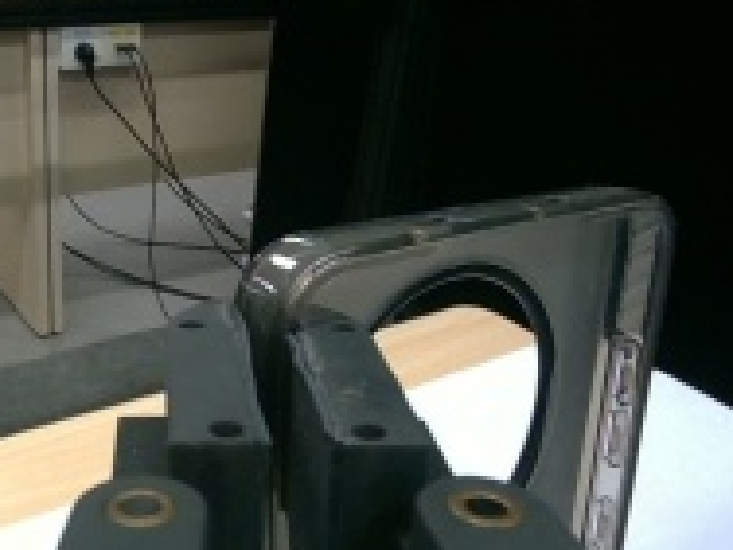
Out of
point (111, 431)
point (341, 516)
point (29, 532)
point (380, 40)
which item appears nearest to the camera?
point (341, 516)

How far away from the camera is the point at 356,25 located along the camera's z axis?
1460 mm

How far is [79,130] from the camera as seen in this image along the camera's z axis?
5.388ft

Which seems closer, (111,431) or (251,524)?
(251,524)

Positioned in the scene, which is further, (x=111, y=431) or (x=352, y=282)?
(x=111, y=431)

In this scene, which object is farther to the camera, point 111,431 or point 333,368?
point 111,431

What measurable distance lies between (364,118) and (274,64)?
18.7 cm

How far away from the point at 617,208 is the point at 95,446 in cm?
40.1

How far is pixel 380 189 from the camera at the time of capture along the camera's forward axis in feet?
5.052

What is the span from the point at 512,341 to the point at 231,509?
642mm

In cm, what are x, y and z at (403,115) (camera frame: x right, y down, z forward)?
(5.5, -27.0, 148.8)

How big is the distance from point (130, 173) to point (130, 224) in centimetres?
65.3

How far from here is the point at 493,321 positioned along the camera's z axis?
733 millimetres

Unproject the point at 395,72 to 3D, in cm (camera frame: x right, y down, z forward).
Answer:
(4.2, -33.7, 146.5)

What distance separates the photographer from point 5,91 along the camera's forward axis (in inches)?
59.77

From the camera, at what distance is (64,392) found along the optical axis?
1.617m

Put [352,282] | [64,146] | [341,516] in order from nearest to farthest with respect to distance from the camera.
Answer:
[341,516]
[352,282]
[64,146]

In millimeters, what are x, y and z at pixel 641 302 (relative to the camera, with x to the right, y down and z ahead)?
(53, 6, 183)

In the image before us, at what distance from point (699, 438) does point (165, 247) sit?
6.127ft

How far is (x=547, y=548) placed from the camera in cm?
6.8

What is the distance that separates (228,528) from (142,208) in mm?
2446

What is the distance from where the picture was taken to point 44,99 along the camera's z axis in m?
1.555

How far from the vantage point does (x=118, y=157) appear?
1.726 meters
